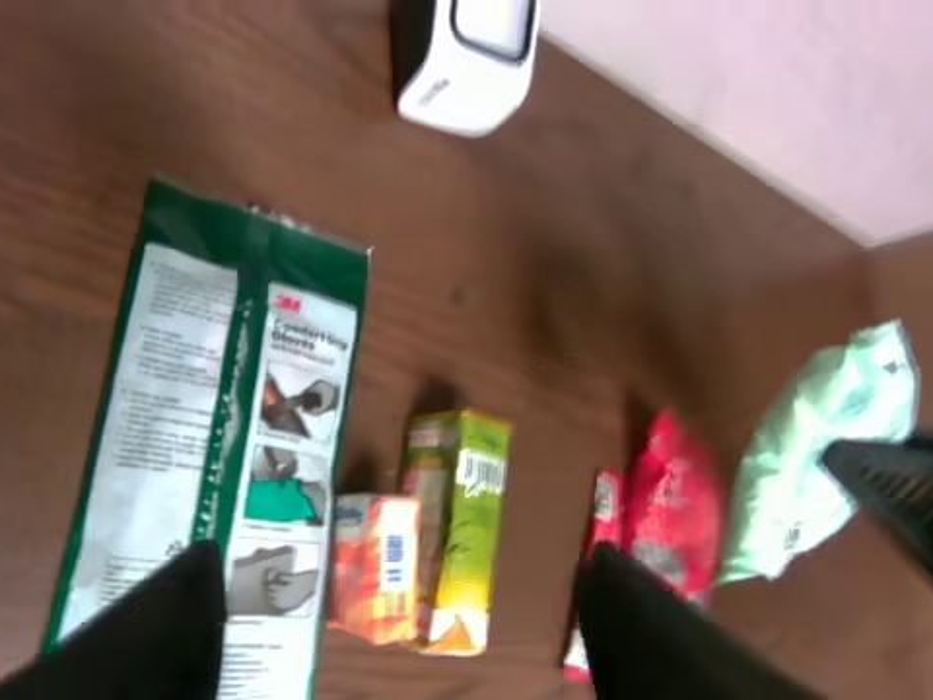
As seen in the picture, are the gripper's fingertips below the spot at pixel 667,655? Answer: No.
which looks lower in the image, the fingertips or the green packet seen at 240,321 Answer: The fingertips are lower in the image.
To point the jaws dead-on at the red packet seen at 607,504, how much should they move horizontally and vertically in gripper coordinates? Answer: Move 16.5 centimetres to the right and 25.3 centimetres down.
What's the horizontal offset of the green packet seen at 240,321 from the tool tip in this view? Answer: That's 8.7 centimetres to the left.
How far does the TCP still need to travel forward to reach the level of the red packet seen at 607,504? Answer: 32.1 centimetres forward.
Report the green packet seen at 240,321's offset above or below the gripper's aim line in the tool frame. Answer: Go 6.8 centimetres down.
